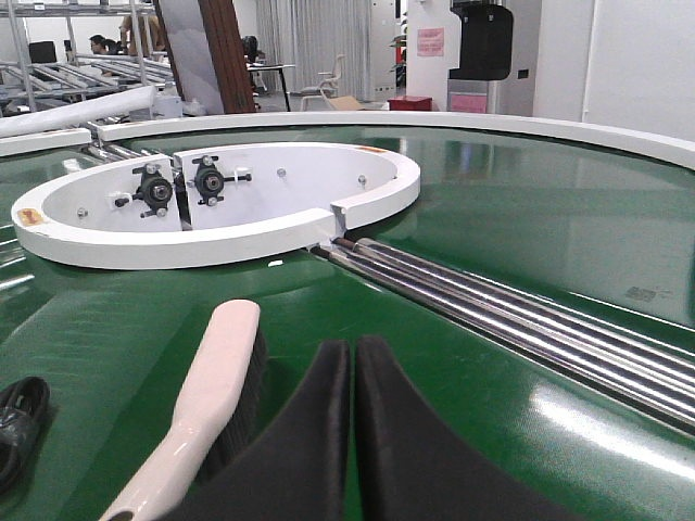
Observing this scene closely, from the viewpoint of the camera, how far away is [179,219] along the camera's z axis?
108.5 cm

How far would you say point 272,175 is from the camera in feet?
3.873

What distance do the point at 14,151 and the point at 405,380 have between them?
148.9cm

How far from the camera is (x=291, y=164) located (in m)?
1.179

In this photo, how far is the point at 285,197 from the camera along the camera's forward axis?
3.855 ft

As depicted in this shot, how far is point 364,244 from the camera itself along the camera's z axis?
2.259ft

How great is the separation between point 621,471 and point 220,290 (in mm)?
406

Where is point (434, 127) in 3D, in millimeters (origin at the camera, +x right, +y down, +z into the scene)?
(262, -347, 1611)

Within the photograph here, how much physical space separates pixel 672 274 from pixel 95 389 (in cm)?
56.8

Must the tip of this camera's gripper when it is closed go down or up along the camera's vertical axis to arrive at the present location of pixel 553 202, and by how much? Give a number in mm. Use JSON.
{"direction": "up", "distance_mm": 94}

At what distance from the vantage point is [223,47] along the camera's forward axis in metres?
2.019

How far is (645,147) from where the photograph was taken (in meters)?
1.131

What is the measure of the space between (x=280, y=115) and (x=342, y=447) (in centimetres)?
174.2

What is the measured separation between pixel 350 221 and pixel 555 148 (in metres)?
0.732

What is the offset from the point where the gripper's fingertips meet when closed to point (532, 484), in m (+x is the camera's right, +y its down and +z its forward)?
(0.106, 0.109, 0.191)

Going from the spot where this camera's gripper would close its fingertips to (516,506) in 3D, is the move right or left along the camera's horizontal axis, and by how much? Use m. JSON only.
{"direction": "right", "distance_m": 0.018}

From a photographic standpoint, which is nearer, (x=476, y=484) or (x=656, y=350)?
(x=476, y=484)

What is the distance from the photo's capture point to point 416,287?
1.880 ft

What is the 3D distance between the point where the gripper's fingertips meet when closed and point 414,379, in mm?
307

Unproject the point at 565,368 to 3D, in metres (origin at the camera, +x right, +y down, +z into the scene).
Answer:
(0.169, 0.097, 0.419)

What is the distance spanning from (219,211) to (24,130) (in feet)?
3.337

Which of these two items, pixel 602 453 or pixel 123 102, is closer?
pixel 602 453

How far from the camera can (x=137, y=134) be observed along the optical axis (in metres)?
1.552

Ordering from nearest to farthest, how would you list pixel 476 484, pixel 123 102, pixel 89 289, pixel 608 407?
pixel 476 484 → pixel 608 407 → pixel 89 289 → pixel 123 102

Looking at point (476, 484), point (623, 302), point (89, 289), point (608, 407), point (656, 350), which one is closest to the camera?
point (476, 484)

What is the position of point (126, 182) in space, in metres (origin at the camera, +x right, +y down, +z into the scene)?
(-0.415, -0.114, 1.015)

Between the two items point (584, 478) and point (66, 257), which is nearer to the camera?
point (584, 478)
